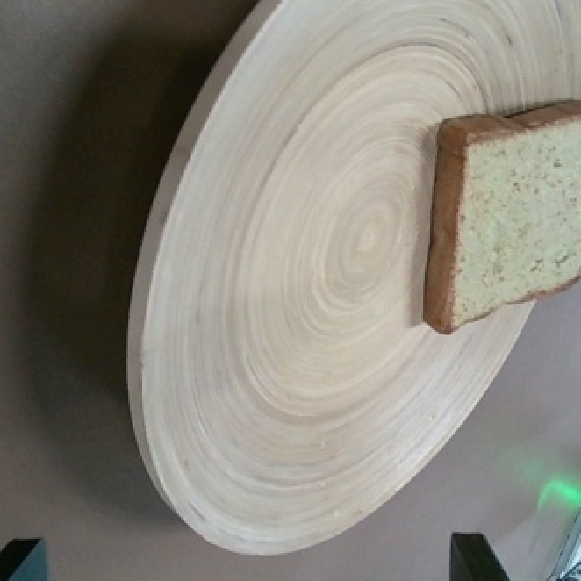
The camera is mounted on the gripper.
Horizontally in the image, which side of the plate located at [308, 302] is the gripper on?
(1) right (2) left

2

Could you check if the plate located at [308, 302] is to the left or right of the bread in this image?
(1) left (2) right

1

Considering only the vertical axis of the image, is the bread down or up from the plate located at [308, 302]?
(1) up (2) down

1

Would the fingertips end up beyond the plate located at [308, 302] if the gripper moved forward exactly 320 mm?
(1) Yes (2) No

1

